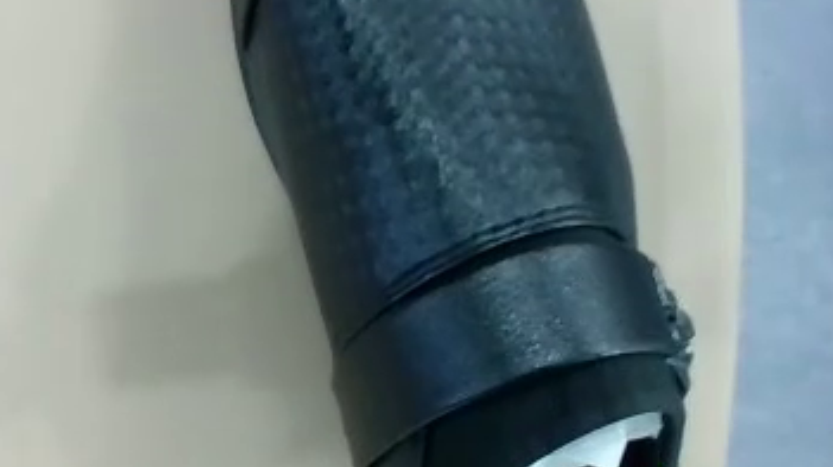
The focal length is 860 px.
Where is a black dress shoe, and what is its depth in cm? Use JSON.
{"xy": [425, 79], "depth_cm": 16.2}
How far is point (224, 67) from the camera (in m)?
0.212
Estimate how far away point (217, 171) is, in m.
0.218
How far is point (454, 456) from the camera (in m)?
0.144
